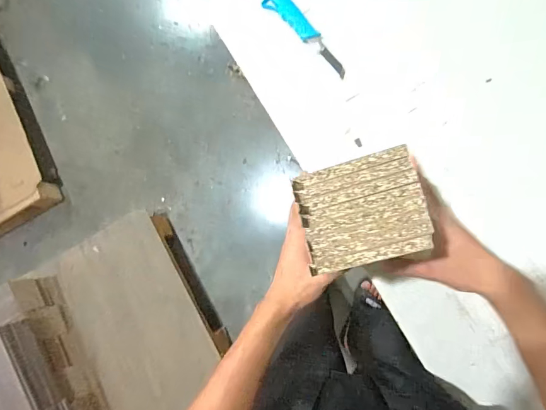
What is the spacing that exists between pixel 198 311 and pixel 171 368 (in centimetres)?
22.5

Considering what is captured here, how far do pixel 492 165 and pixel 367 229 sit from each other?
1.305 feet

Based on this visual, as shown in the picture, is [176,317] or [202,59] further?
[202,59]

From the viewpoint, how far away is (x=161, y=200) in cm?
158.6

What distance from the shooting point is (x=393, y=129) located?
627 mm

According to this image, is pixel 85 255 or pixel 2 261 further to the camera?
pixel 2 261

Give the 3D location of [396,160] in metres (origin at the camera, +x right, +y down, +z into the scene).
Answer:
(0.117, -0.042, 0.329)

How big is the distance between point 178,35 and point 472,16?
1.297m

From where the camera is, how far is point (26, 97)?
5.587 ft

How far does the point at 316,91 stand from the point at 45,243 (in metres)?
1.529

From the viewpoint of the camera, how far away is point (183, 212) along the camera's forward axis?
1532 mm

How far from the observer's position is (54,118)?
1.722 meters

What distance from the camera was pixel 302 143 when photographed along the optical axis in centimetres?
64.6

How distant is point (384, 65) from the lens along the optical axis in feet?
2.039

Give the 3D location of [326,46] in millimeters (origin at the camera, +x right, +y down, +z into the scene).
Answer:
(98, -290, 641)

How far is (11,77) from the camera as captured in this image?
1.690 metres

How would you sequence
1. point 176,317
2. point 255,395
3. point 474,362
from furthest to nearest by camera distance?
point 176,317 → point 474,362 → point 255,395

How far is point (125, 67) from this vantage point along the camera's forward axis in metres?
1.649

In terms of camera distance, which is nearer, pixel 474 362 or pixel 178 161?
pixel 474 362

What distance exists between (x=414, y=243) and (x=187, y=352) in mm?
1198

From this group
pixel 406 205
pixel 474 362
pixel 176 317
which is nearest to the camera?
pixel 406 205

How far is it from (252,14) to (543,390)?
2.366 ft

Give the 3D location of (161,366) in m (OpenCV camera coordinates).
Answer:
(-0.412, 0.603, 1.367)
